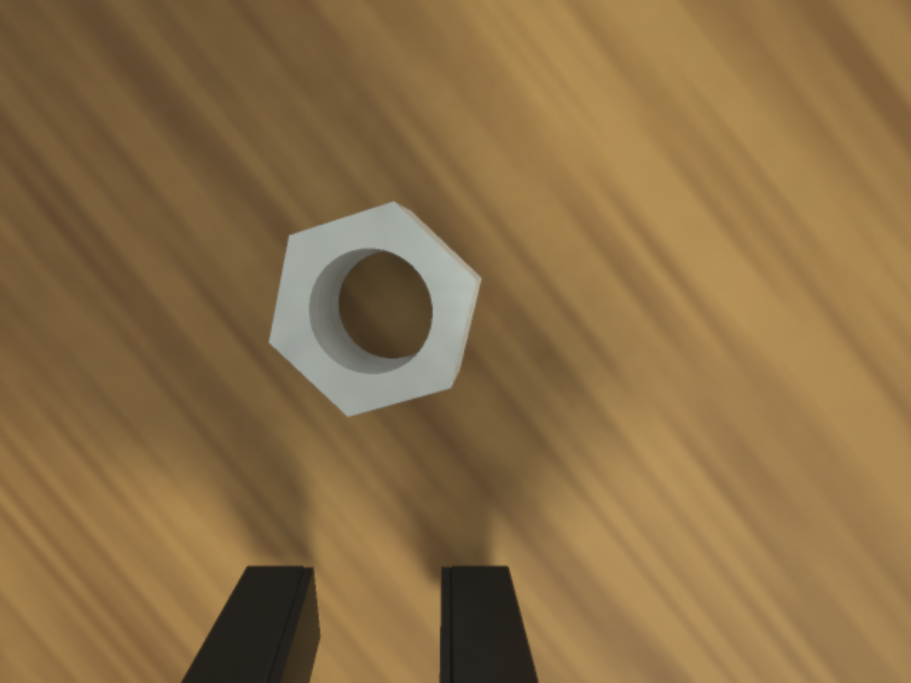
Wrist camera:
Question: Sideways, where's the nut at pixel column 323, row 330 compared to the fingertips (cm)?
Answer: left: 0.7

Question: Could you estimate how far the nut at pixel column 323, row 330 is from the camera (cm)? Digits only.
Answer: 8.3

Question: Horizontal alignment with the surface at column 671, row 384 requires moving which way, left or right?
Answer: right

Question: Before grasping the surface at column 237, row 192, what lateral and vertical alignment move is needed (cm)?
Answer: left: 2.2, up: 5.7

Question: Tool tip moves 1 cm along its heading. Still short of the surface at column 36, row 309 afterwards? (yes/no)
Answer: yes

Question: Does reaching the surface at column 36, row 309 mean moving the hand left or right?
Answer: left

